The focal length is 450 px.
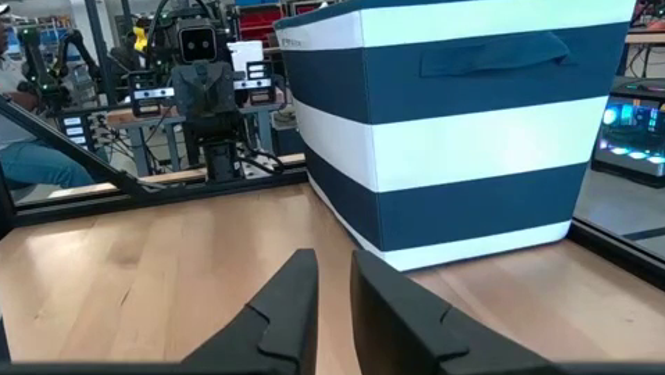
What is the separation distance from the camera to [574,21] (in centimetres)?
40.9

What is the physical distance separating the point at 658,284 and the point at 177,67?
1.778ft

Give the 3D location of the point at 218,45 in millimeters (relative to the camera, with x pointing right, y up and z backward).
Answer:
(-147, 182, -571)

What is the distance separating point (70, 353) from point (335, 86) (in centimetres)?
34.7

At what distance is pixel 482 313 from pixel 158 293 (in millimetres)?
321

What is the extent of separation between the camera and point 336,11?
386 millimetres

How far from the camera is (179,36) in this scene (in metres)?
0.547

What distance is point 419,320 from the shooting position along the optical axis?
2.81 inches

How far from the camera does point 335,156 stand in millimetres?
513

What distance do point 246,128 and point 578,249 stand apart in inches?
19.77

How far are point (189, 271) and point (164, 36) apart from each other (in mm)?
325

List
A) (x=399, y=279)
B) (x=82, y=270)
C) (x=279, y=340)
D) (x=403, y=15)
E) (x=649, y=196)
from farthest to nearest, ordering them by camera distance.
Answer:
(x=649, y=196), (x=82, y=270), (x=403, y=15), (x=399, y=279), (x=279, y=340)

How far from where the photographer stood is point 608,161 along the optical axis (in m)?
3.428

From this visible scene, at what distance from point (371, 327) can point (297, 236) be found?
49.3 centimetres

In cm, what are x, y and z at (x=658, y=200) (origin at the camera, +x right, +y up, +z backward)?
(195.3, -8.3, -288.5)

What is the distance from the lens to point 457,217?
46.0cm

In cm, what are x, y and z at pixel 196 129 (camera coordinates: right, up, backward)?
(-21.9, 9.2, -71.0)

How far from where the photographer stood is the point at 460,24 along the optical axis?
0.377m

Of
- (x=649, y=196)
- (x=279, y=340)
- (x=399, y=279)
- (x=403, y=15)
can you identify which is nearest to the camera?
(x=279, y=340)

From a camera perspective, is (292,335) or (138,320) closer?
(292,335)

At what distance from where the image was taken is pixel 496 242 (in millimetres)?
488

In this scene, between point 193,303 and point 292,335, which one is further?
point 193,303

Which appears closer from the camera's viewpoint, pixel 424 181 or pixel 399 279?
pixel 399 279
